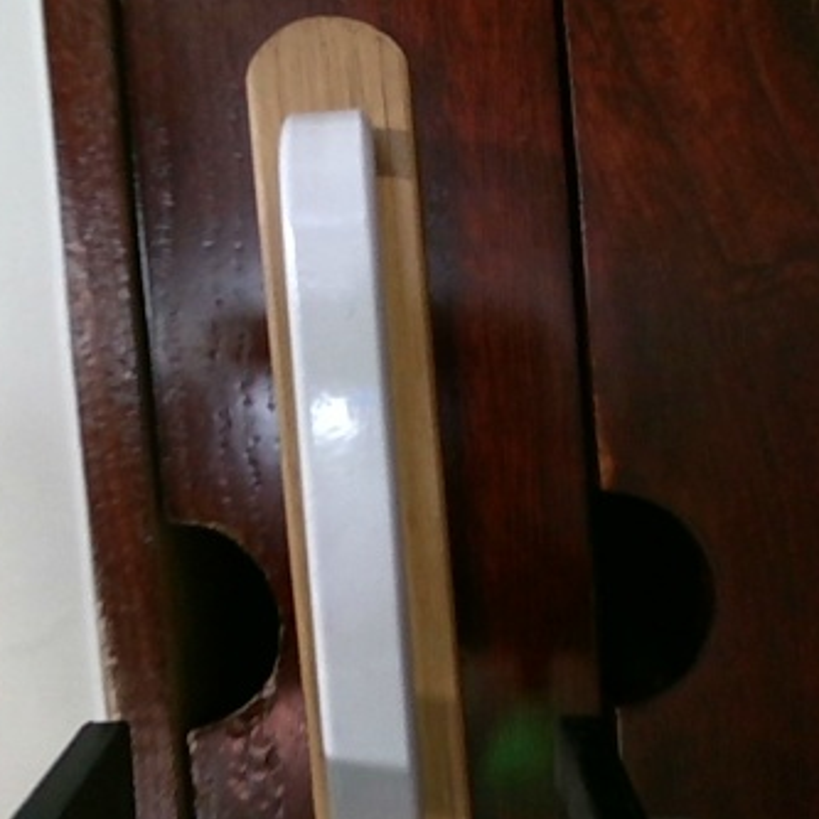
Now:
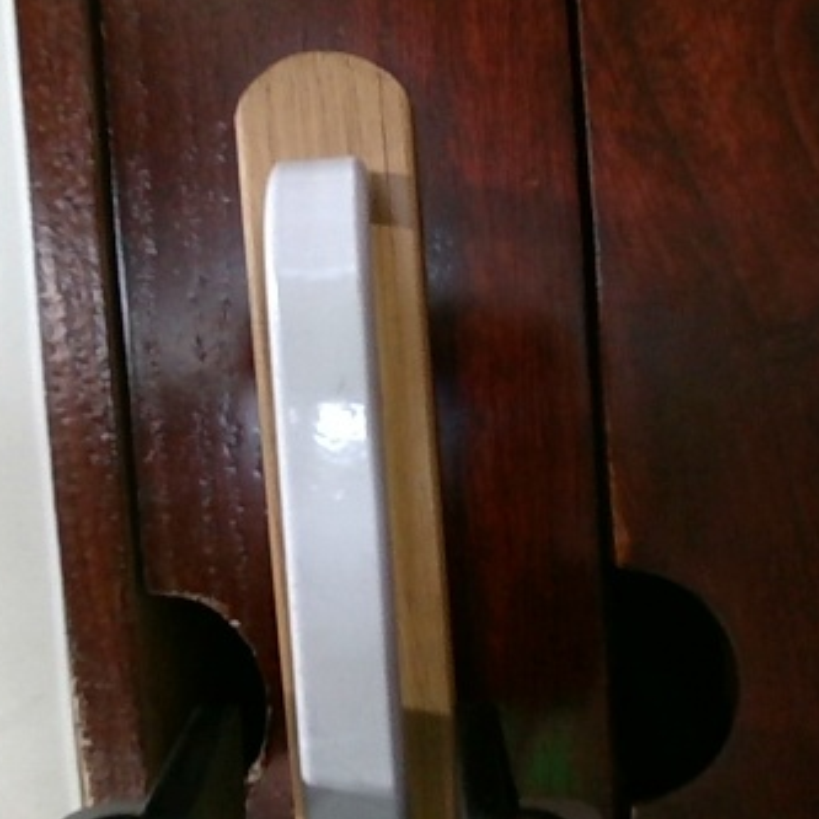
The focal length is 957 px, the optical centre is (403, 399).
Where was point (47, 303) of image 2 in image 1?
[72, 253]
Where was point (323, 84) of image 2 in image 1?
[327, 47]
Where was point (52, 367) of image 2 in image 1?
[77, 313]
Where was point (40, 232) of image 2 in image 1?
[65, 186]
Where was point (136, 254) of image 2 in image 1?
[154, 206]
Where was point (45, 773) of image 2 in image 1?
[73, 690]
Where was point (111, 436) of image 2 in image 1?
[133, 375]
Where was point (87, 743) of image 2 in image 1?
[113, 662]
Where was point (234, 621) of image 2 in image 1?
[248, 547]
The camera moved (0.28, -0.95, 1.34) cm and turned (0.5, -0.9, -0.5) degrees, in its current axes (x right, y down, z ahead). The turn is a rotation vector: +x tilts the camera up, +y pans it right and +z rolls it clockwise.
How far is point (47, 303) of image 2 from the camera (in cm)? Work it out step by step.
Match in image 1: (72, 253)
Lens distortion: small
Corrected for the turn = (72, 253) rotated by (-0.5, 0.9, 0.5) degrees = (90, 259)
Shift in y = 259 − 303 = -44 px
Pixels from centre = 259 − 399 = -140 px
Depth = (focal length × move down − pixels from centre × move ahead) ÷ shift = (957 × (-0.95) − (-140) × 1.34) ÷ (-44) = (-909.15 − (-187.6)) ÷ (-44) = -721.55 ÷ (-44) = 16.4 cm
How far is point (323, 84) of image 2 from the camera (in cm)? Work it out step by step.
Match in image 1: (327, 47)
Lens distortion: small
Corrected for the turn = (327, 47) rotated by (-0.5, 0.9, 0.5) degrees = (345, 56)
Shift in y = 56 − 84 = -28 px
Pixels from centre = 56 − 399 = -343 px
Depth = (focal length × move down − pixels from centre × move ahead) ÷ shift = (957 × (-0.95) − (-343) × 1.34) ÷ (-28) = (-909.15 − (-459.62)) ÷ (-28) = -449.53 ÷ (-28) = 16.1 cm
